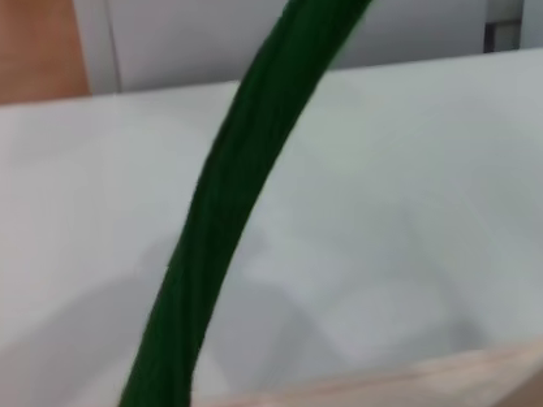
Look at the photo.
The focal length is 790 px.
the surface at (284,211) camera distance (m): 0.532
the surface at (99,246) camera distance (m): 0.513
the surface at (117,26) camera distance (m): 0.694
